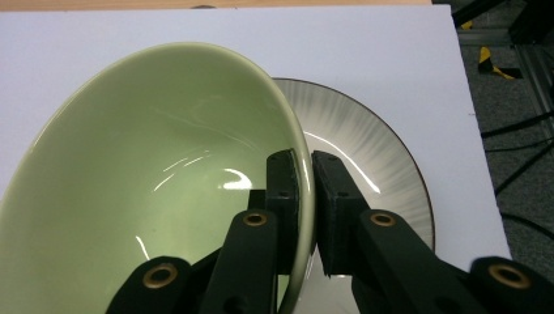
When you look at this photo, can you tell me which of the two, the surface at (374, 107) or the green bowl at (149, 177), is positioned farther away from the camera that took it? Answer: The surface at (374, 107).
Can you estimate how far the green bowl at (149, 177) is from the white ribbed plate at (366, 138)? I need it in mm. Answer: 122 millimetres.
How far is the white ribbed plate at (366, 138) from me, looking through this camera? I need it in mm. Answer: 172 millimetres.
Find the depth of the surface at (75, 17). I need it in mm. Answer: 310 millimetres.
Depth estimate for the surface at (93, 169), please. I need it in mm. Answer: 111 millimetres.
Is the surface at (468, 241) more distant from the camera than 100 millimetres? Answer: Yes.
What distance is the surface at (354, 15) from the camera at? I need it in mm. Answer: 259 millimetres.
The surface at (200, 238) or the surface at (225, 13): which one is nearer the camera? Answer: The surface at (200, 238).
